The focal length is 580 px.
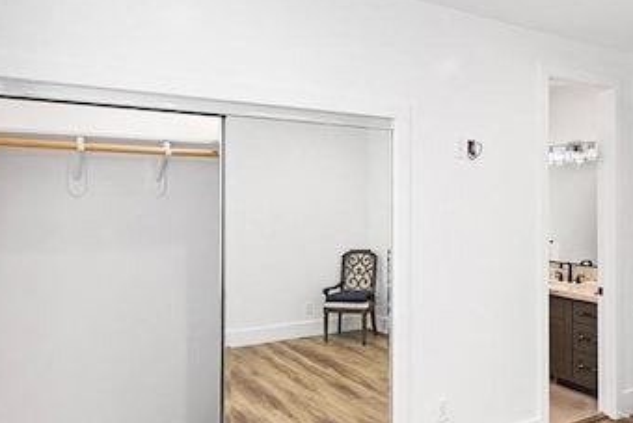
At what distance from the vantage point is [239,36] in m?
2.50

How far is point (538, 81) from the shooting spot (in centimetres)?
334

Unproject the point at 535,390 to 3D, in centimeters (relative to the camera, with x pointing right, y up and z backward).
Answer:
(131, -106, -338)

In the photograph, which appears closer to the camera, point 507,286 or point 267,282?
point 267,282

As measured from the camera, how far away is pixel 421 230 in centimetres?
295

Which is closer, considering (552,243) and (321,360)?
(321,360)

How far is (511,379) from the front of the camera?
10.8ft

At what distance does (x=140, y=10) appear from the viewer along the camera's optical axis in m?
2.32

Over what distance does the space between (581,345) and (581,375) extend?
0.73 ft

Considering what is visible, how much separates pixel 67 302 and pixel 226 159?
3.21 feet

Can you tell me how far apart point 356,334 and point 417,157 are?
36.7 inches

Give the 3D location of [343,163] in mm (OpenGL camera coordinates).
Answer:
(142, 236, -2815)

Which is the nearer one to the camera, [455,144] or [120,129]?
[120,129]

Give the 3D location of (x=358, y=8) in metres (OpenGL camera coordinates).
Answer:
(0.21, 0.98, -2.76)

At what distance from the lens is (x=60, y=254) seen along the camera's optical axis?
275cm

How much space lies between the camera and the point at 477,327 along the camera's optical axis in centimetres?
315

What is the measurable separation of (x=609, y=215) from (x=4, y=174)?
346cm

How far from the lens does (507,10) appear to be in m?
2.99

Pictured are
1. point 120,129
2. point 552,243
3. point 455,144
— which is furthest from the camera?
point 552,243

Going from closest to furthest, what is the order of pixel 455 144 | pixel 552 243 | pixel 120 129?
pixel 120 129 → pixel 455 144 → pixel 552 243

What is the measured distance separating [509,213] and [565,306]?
1.52m

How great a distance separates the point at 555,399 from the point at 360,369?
2.06 m

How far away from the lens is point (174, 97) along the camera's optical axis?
241 cm
